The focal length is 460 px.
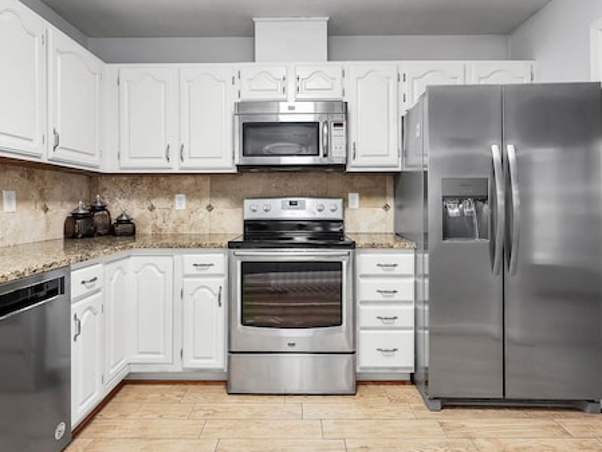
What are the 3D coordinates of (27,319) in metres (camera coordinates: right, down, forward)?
(-1.03, 0.35, 1.74)

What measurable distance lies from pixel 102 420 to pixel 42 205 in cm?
137

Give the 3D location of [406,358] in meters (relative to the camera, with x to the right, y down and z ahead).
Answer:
(0.66, 0.83, 2.94)

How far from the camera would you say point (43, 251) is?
2344mm

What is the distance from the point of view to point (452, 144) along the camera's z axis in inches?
99.3

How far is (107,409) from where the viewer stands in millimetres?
2645

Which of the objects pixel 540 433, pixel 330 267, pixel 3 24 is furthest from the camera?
pixel 330 267

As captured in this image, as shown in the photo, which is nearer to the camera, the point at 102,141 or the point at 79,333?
the point at 79,333

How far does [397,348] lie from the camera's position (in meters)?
2.93

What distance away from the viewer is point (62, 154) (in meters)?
2.58

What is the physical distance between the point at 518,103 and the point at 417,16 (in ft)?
3.83

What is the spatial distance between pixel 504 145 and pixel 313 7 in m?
1.56

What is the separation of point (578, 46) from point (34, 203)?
11.3 feet

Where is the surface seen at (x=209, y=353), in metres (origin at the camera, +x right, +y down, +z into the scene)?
(-0.58, 0.81, 2.96)

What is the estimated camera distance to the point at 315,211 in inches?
133

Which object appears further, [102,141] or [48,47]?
[102,141]

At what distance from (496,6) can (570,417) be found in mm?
2579

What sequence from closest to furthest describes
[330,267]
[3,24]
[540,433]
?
[3,24] → [540,433] → [330,267]

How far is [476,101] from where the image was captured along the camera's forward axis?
8.20ft

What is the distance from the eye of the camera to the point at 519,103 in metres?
2.48

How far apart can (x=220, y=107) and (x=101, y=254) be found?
4.41 ft

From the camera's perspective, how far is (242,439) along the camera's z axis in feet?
7.60
